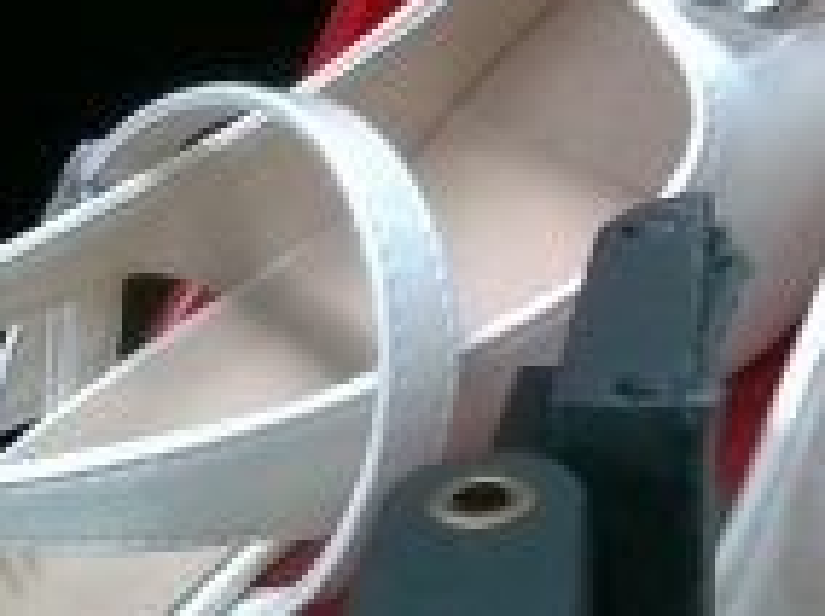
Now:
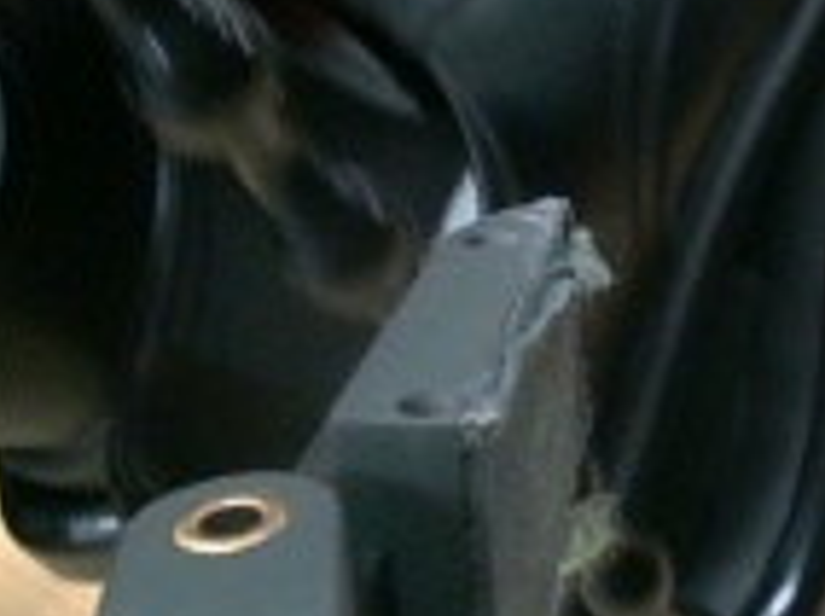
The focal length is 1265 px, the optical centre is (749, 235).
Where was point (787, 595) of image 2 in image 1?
out of view
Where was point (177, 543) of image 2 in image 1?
on the gripper
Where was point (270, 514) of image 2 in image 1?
on the gripper
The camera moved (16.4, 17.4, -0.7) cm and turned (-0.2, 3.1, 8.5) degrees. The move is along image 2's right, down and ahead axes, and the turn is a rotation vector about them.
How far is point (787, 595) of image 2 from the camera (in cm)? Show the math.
Same point in image 1: out of view, so can't triangulate
Estimated depth ≈ 23.8 cm
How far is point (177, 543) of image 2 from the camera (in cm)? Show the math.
Same point in image 1: it moves with the camera, so can't triangulate
Estimated depth ≈ 6.7 cm
